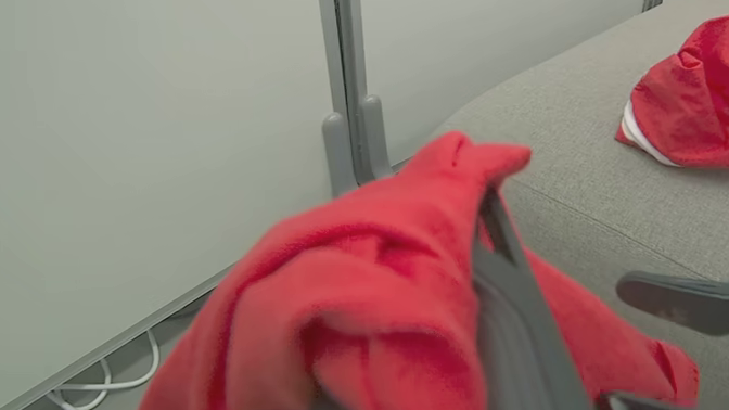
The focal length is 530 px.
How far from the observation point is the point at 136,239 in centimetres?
72.0

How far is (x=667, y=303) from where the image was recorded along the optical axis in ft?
0.466

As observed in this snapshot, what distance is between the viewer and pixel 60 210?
2.110 feet

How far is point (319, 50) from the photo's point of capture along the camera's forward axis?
0.773m

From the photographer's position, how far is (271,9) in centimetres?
69.5

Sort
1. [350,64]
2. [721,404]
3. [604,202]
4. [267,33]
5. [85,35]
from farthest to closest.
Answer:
[350,64] > [267,33] > [85,35] > [604,202] > [721,404]

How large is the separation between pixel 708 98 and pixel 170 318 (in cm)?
79.7

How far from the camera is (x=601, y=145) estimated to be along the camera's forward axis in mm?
489

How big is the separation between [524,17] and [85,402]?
0.990 meters

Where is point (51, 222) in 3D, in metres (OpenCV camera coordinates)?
(-0.337, 0.017, 0.643)

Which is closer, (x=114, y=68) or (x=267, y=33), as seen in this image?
(x=114, y=68)

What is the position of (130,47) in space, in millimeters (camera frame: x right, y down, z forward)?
(-251, -173, 608)

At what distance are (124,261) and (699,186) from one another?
66.2cm

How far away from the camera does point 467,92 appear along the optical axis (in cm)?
104.6

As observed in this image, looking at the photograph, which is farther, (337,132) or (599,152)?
(337,132)

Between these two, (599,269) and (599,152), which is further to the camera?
(599,152)

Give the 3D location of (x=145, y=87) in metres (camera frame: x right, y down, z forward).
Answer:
(-0.245, -0.136, 0.641)

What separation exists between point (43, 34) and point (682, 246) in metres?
0.621

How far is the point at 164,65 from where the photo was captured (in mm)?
642

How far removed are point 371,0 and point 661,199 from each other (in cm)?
53.7

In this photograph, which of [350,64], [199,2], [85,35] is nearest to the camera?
[85,35]

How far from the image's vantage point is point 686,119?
1.350ft

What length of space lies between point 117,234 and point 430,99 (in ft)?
1.813
